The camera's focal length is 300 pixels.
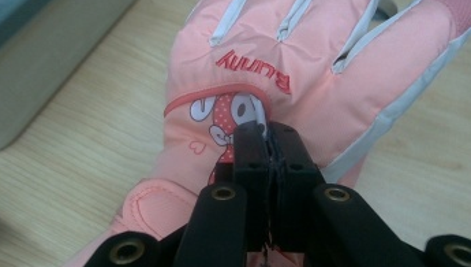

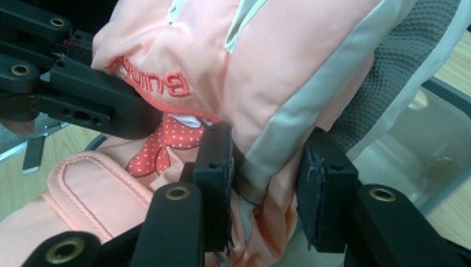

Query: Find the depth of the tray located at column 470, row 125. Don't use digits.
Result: twenty-one centimetres
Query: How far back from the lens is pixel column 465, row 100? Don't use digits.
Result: twenty-one centimetres
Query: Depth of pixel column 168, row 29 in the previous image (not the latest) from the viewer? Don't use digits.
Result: thirty-two centimetres
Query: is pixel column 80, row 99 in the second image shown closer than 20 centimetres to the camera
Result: yes
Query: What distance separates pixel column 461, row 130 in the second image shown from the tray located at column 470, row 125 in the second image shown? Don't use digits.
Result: one centimetre
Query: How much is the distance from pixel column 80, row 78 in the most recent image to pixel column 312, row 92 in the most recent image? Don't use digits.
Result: eight centimetres
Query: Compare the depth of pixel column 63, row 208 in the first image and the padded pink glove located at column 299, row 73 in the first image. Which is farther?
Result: pixel column 63, row 208 in the first image
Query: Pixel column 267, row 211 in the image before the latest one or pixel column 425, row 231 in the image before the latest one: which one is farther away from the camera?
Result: pixel column 425, row 231 in the image before the latest one
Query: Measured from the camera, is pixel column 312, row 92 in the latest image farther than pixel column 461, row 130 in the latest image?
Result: no
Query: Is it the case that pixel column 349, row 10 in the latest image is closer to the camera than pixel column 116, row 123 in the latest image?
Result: yes
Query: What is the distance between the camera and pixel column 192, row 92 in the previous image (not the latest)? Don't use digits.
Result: fifteen centimetres
